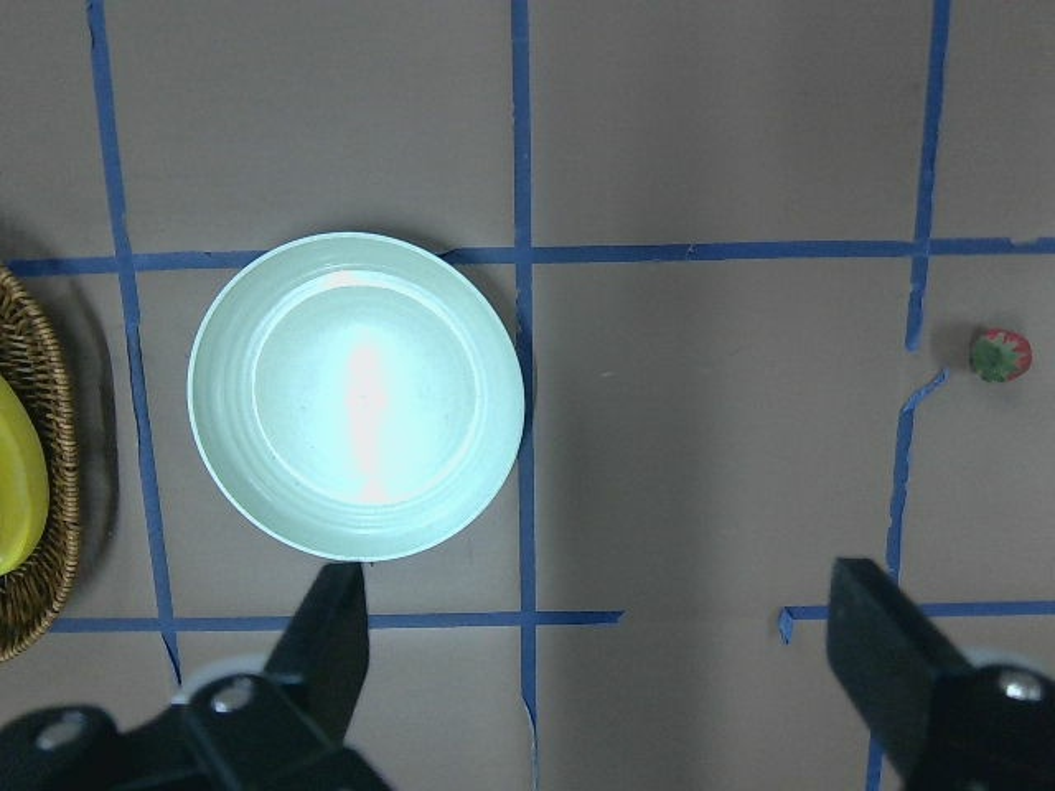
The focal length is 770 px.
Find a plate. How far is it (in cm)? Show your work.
Location: (356, 386)
Edges: (188, 396), (523, 396)
Apparent size = 523 − 188 = 335 px
True size ≈ 19.6 cm
Depth = focal length × true size ÷ apparent size = 770 × 19.6 ÷ 335 = 45.1 cm
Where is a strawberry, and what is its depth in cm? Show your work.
Location: (1001, 355)
Edges: (1001, 330), (1001, 381)
Apparent size = 381 − 330 = 51 px
True size ≈ 3.0 cm
Depth = focal length × true size ÷ apparent size = 770 × 3.0 ÷ 51 = 45.3 cm
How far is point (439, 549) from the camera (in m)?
0.498
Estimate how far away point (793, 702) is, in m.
0.525
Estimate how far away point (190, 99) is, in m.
0.439
